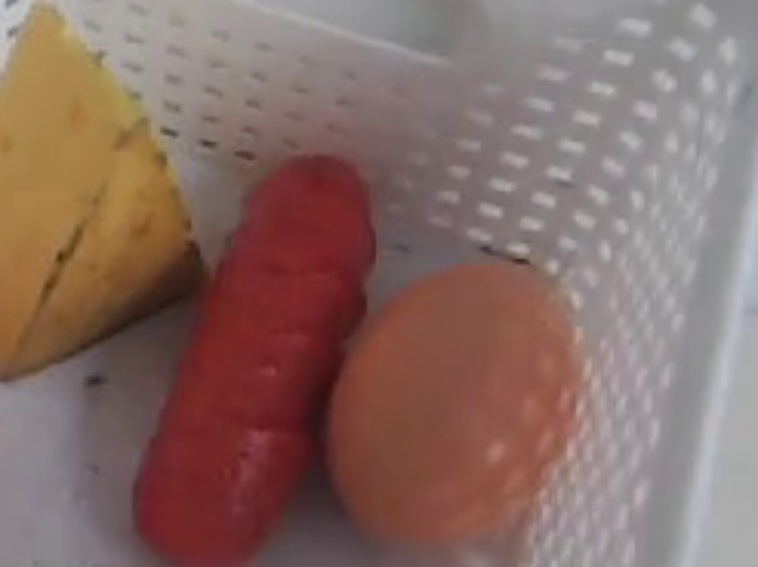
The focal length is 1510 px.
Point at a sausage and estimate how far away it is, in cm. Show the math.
Position in the image: (257, 358)
Endpoints: (192, 338), (328, 387)
Size in the image = sqrt((328 - 192)^2 + (387 - 338)^2) = 145 px
Real size: about 2.6 cm
Depth = focal length * real size / size in the image = 1510 * 2.6 / 145 = 27.1 cm
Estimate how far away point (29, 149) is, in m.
0.269
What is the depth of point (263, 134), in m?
0.316
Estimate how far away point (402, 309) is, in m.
0.271
